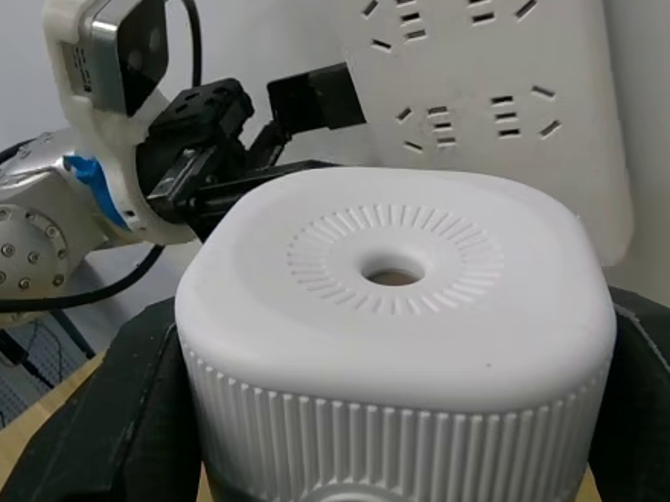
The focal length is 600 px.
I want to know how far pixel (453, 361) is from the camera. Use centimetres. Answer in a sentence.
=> From where the picture was taken, pixel (453, 361) is about 6.3 cm away.
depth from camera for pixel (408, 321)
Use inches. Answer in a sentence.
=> Pixel (408, 321) appears at a camera distance of 2.7 in.
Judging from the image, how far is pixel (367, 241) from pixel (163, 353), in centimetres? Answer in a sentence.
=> Pixel (163, 353) lies at a distance from pixel (367, 241) of about 3.3 cm.
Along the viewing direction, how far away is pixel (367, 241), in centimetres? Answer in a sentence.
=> The distance between the lens and pixel (367, 241) is 8.9 cm.
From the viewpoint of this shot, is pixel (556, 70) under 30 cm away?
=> yes
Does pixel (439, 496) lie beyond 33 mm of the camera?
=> yes
